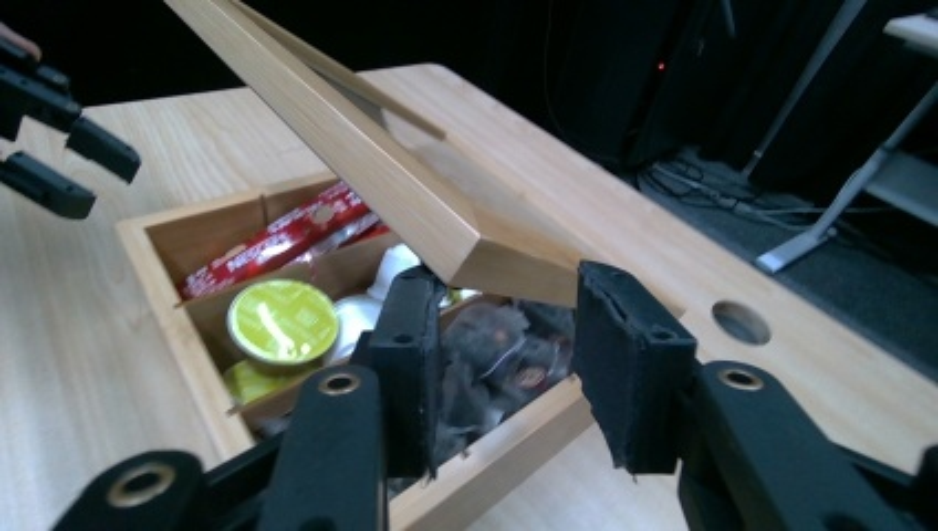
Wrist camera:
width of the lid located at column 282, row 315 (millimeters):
51
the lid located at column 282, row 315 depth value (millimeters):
243
